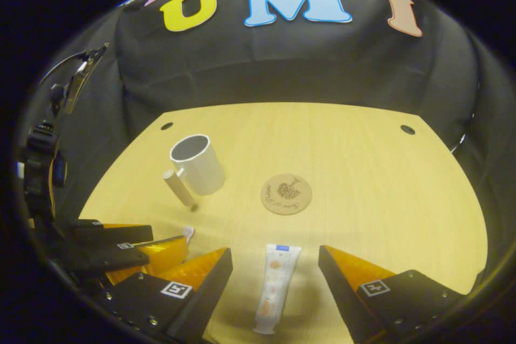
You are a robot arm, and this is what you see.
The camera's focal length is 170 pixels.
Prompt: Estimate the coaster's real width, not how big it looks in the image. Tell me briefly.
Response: I'd estimate 9.1 centimetres.

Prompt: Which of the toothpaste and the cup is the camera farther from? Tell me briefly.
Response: Farther: the cup

